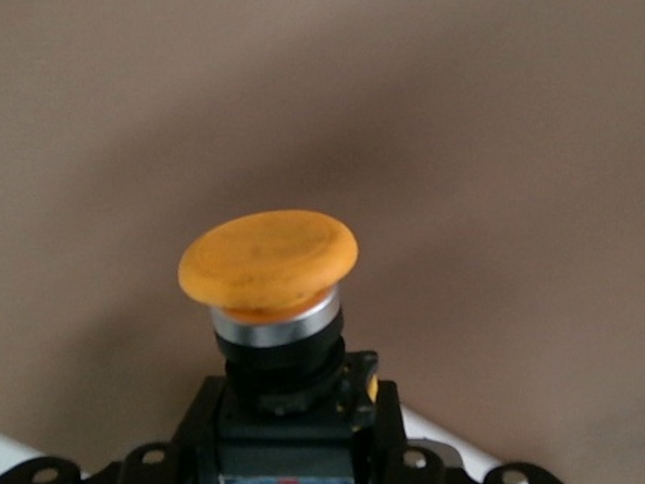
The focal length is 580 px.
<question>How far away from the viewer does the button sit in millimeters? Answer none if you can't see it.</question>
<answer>approximately 126 mm</answer>
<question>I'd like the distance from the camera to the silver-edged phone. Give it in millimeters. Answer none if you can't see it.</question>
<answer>none</answer>
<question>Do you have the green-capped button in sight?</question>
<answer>no</answer>
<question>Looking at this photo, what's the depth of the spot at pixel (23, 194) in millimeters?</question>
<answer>approximately 490 mm</answer>
